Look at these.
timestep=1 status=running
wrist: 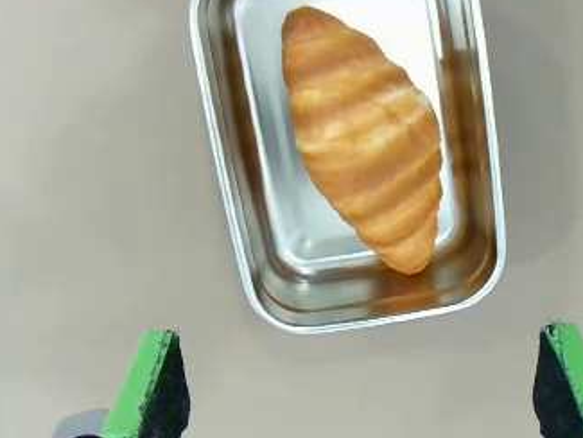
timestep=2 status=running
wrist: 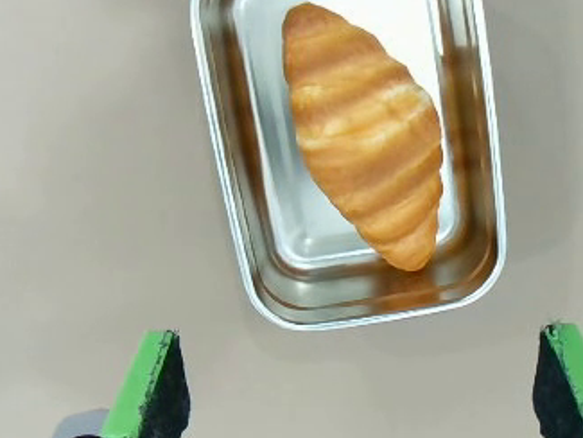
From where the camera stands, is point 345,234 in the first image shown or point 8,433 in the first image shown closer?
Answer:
Point 345,234 in the first image shown
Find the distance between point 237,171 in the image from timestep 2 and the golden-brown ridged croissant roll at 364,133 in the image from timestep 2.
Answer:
Around 7.5 centimeters
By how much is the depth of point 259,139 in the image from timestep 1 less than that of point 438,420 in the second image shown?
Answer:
5.8 centimeters
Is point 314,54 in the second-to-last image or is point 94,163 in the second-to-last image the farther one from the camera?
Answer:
Point 94,163 in the second-to-last image
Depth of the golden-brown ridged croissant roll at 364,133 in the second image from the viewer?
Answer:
Around 29.3 centimeters
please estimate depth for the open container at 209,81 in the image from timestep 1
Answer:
Around 30.1 centimeters
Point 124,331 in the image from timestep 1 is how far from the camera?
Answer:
Around 38.8 centimeters
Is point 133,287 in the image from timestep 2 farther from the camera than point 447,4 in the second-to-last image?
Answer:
Yes
